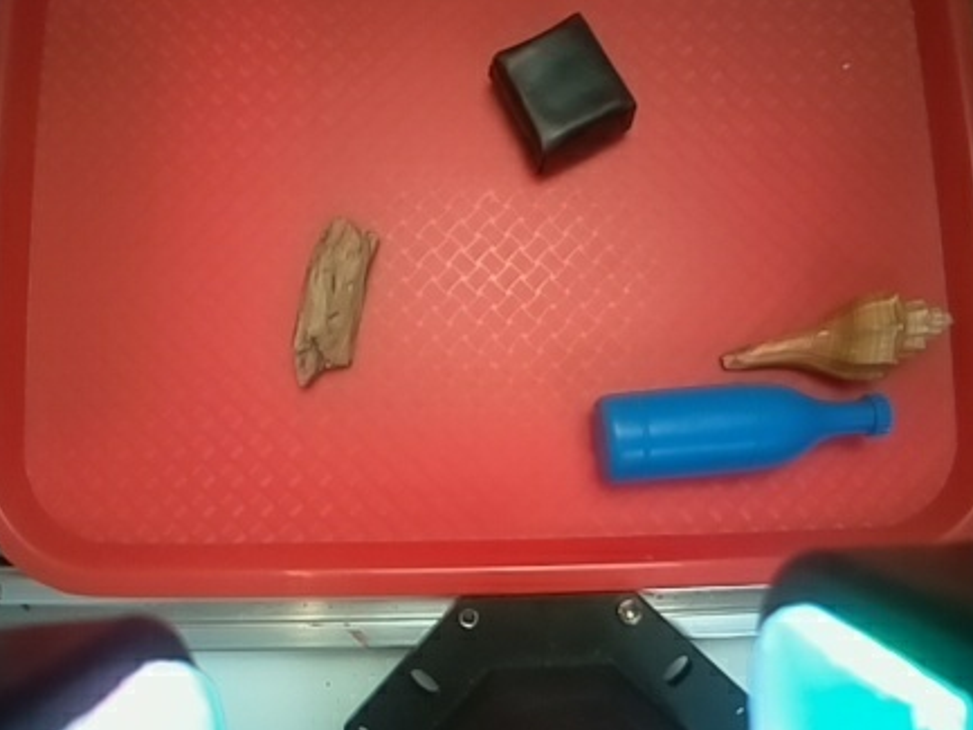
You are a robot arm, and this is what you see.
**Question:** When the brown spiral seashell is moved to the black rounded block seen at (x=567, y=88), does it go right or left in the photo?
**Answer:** left

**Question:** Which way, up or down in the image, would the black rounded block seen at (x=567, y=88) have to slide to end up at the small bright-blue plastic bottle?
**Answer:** down

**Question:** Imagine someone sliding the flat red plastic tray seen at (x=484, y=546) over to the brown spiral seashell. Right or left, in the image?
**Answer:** right

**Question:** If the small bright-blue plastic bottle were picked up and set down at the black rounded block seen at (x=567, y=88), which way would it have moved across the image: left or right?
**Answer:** left

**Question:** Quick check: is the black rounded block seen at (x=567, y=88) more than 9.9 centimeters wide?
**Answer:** nope

